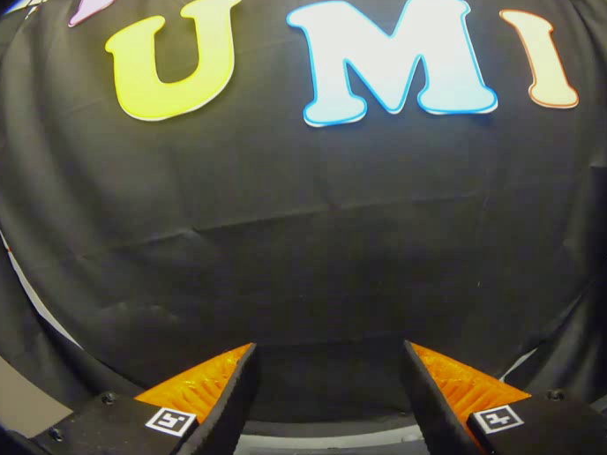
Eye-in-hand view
Has the spot at (120, 346) got more than 1500 millimetres of space between it and the camera?
nope
Has the spot at (490, 278) got more than 300 millimetres of space between it and the camera?
yep
Has the spot at (121, 281) got more than 300 millimetres of space between it and the camera?
yep
Has the spot at (236, 79) got more than 610 millimetres of space between it and the camera?
nope
Has the spot at (279, 137) got more than 300 millimetres of space between it and the camera?
yep
Has the spot at (466, 350) got more than 400 millimetres of space between it and the camera?
yep
